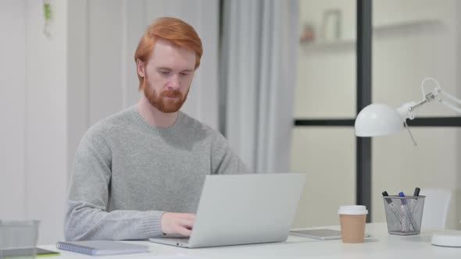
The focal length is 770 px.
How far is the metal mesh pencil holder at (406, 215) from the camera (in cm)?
235.4
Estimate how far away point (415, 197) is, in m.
2.35
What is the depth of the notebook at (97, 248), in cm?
191.0
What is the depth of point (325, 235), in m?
2.32
